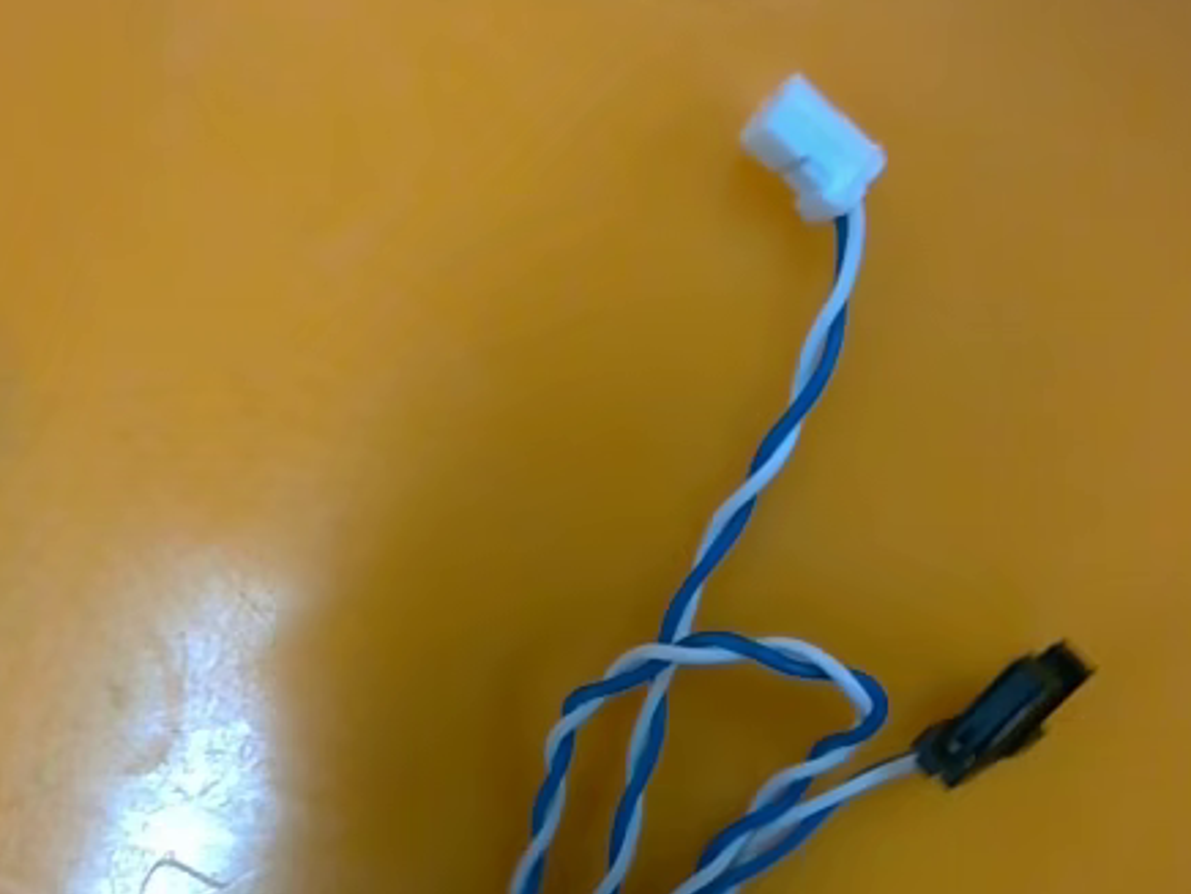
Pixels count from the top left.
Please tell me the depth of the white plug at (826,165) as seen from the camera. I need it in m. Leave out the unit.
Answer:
0.074
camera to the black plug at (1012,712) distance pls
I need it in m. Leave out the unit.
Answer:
0.076
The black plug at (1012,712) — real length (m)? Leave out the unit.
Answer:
0.013
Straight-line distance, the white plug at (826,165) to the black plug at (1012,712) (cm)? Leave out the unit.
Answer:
4.0
